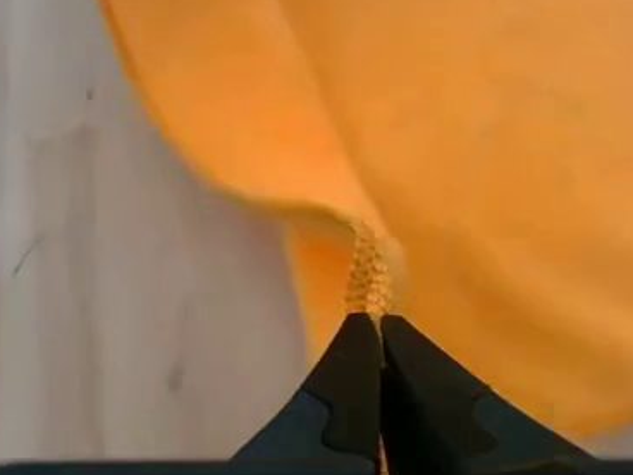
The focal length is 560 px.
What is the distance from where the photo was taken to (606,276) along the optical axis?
0.185 m

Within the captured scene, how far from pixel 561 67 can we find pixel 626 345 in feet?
0.354

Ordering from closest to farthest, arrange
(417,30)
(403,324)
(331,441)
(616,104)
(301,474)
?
(301,474)
(331,441)
(403,324)
(616,104)
(417,30)

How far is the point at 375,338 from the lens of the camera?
0.307ft

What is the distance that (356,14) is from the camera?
24.8 centimetres

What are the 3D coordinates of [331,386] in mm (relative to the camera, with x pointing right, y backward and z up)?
(2, -75, -20)

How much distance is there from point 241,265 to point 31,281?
0.093m

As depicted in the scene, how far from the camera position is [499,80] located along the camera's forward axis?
0.722ft

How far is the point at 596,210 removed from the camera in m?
0.194

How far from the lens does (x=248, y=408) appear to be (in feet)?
0.651

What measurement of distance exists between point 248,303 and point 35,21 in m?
0.199

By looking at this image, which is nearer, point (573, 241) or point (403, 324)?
point (403, 324)

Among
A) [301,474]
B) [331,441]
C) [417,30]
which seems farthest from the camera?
[417,30]

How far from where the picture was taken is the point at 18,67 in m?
0.285

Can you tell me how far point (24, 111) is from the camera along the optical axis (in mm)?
274

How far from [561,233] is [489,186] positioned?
3.0 centimetres

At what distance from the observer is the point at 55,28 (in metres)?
0.289

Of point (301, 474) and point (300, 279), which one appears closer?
point (301, 474)

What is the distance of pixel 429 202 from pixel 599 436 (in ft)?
0.314

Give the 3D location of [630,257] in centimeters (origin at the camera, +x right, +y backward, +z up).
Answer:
(10.6, -18.5, -0.7)

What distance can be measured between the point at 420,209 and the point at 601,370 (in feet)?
0.266

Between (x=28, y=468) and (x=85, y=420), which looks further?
(x=85, y=420)

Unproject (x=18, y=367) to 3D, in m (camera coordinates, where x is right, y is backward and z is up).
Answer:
(-0.119, -0.226, -0.052)
